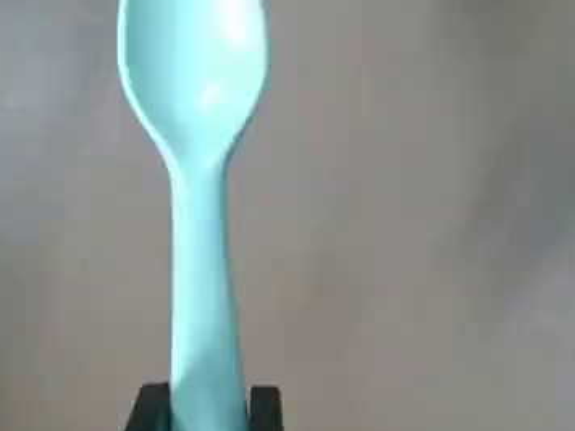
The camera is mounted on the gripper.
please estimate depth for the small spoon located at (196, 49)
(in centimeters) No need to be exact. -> 14
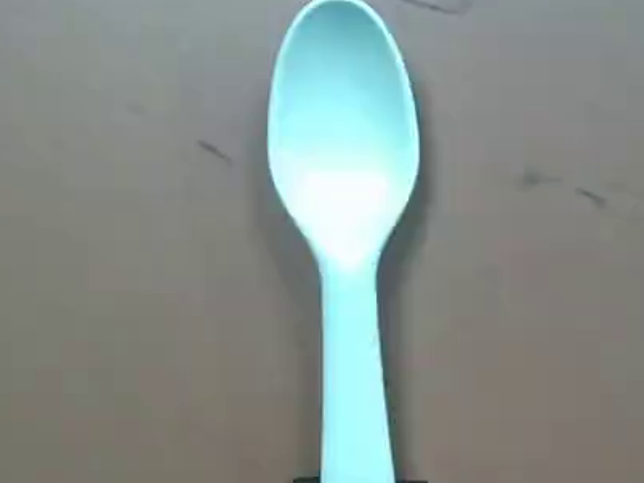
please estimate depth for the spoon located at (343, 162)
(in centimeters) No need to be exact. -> 14
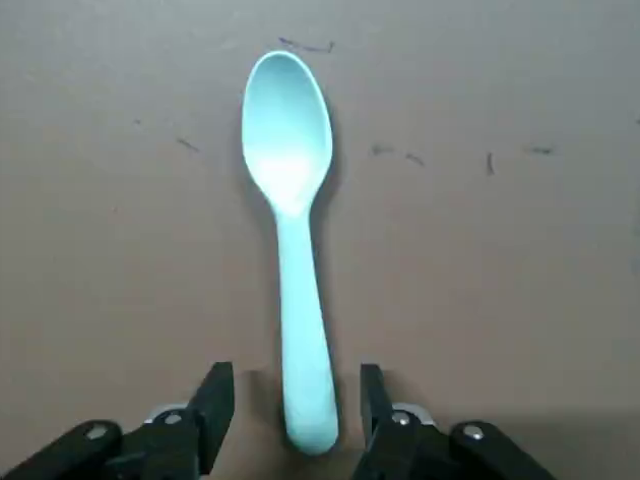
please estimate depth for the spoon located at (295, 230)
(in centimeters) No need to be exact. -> 14
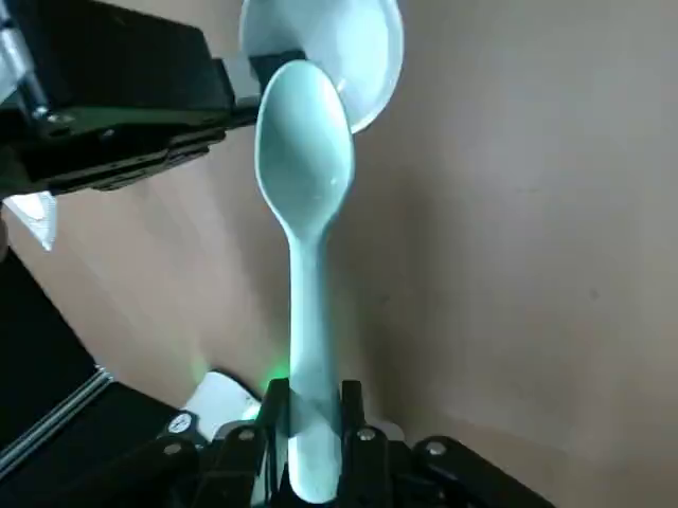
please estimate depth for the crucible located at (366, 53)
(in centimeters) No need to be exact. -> 23
